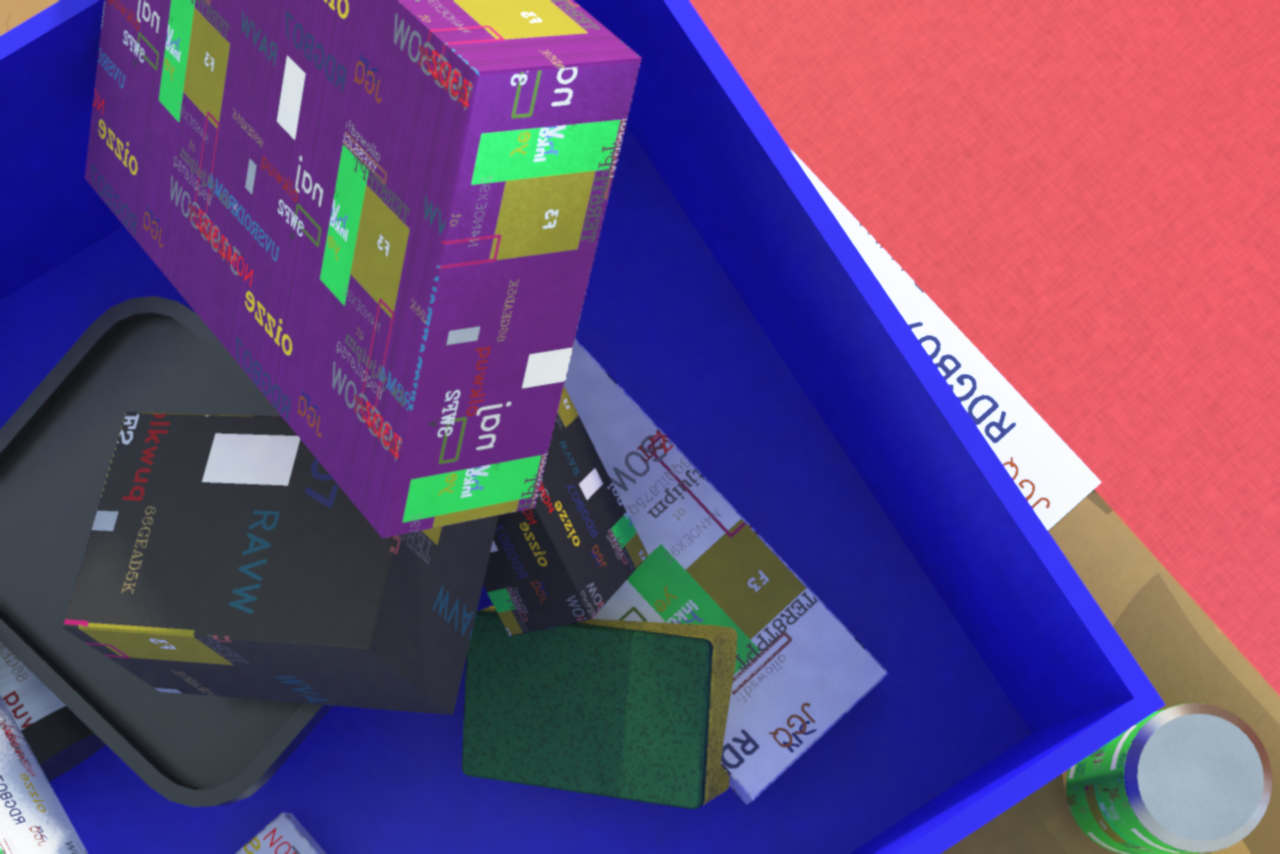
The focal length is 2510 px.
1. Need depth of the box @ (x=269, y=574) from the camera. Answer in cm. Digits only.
84.7
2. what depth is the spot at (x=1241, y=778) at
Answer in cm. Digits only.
89.6
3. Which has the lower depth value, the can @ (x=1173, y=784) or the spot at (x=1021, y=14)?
can @ (x=1173, y=784)
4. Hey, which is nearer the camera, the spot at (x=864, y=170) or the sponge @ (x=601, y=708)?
sponge @ (x=601, y=708)
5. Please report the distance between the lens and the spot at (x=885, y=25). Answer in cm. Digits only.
191.6
